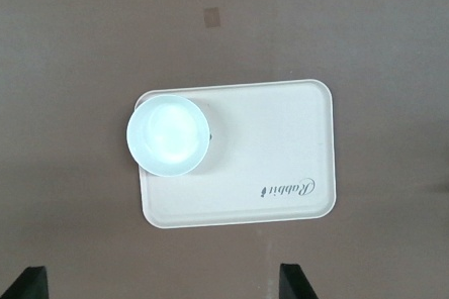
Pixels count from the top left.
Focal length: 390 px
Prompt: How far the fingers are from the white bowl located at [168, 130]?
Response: 0.437 meters

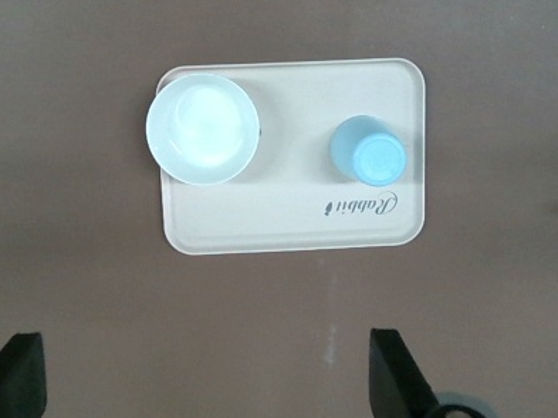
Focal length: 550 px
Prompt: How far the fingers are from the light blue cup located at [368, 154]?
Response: 0.415 meters

